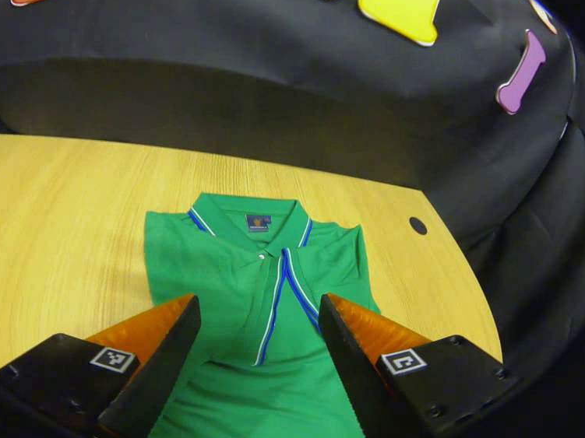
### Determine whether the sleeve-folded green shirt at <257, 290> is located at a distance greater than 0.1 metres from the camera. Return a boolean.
true

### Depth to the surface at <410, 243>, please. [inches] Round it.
Maybe 17 inches.

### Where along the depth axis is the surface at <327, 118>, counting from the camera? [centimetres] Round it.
About 34 centimetres from the camera.

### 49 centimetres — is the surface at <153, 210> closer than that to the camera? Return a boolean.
true

